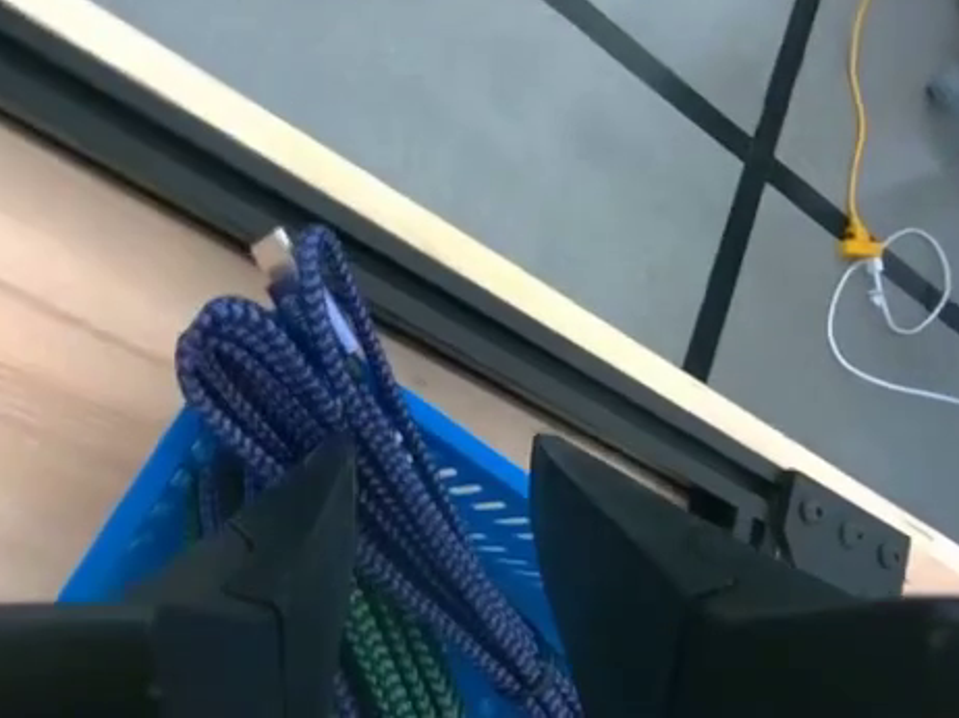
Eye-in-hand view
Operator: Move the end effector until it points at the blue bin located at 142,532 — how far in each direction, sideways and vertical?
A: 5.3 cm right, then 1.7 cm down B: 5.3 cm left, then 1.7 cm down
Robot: B
